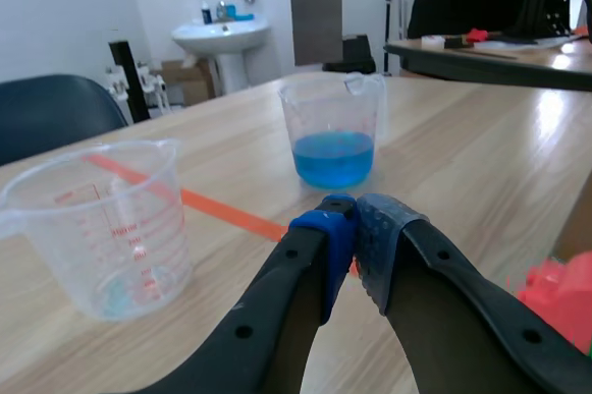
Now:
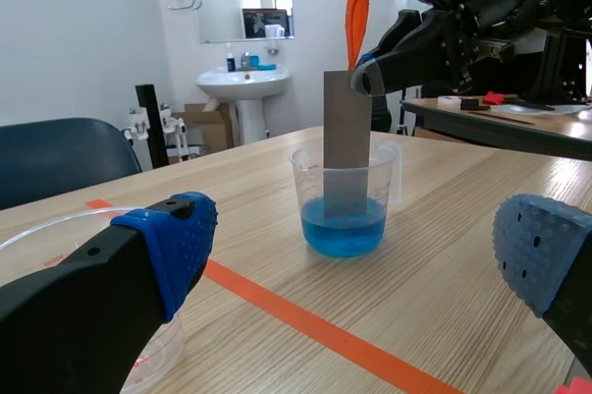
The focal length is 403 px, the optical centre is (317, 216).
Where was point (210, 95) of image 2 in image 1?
[187, 50]
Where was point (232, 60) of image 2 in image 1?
[208, 11]
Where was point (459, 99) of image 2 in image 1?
[442, 38]
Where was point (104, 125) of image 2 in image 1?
[86, 81]
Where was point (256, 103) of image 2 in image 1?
[236, 57]
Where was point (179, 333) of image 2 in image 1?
[188, 257]
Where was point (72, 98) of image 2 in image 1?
[43, 60]
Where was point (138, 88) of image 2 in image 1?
[111, 45]
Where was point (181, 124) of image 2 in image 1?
[161, 82]
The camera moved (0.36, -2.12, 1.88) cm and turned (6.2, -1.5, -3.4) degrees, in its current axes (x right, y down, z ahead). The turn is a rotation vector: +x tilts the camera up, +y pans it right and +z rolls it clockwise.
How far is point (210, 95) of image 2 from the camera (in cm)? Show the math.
Match in image 1: (187, 50)
Lens distortion: small
Corrected for the turn = (187, 50) rotated by (-6.2, 1.5, 3.4) degrees = (212, 93)
Shift in x = 212 - 210 = 2 px, too small to triangulate
Depth by eye ~ 240.7 cm
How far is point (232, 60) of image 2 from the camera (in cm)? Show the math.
Match in image 1: (208, 11)
Lens distortion: small
Corrected for the turn = (208, 11) rotated by (-6.2, 1.5, 3.4) degrees = (235, 59)
Shift in x = 235 - 232 = 3 px, too small to triangulate
Depth by eye ~ 245.2 cm
